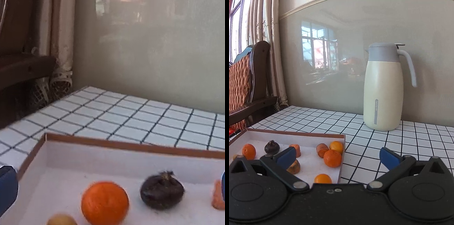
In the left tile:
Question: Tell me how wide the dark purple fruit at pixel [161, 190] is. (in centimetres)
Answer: About 4.0 cm

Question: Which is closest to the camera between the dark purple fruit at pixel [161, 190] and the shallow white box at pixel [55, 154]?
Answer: The dark purple fruit

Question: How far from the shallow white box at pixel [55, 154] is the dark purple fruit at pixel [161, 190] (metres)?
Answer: About 0.128 m

